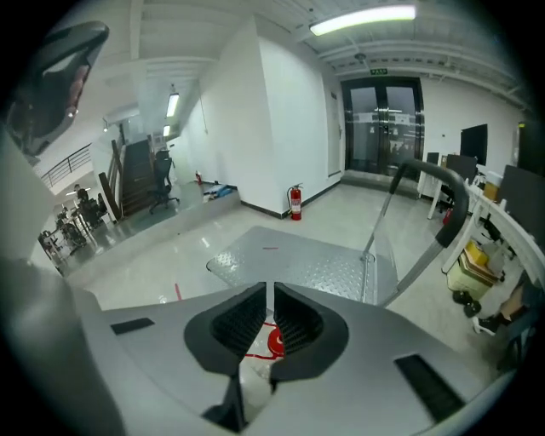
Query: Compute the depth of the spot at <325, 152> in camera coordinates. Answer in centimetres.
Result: about 202.9 centimetres
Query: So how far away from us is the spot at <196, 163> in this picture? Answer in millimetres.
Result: about 3293 millimetres
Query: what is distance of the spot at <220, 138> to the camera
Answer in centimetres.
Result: about 190.8 centimetres
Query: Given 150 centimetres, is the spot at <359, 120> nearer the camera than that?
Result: nope
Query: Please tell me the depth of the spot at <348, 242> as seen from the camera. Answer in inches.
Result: about 45.5 inches
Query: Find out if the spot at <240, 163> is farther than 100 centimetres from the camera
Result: yep
